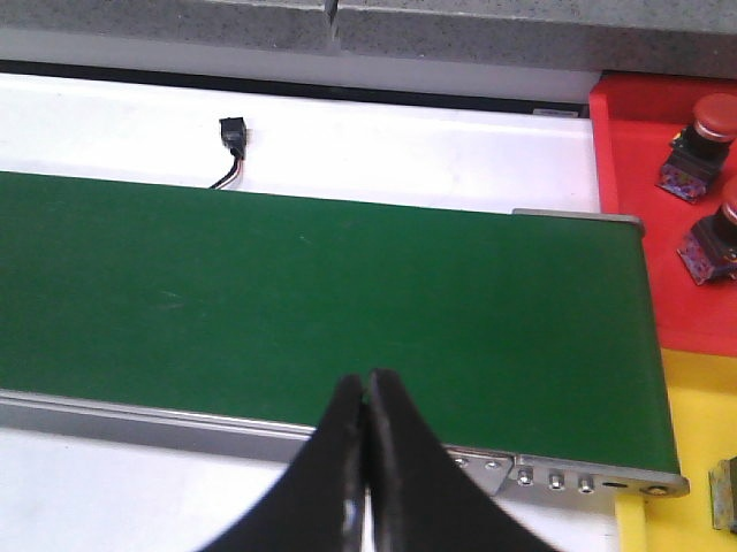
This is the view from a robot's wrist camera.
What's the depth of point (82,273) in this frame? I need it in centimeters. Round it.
34 centimetres
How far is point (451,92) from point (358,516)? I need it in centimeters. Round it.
48 centimetres
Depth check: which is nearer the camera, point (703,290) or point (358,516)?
Point (358,516)
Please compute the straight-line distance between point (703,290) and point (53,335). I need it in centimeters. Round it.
41 centimetres
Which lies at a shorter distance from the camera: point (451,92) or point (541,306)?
Point (541,306)
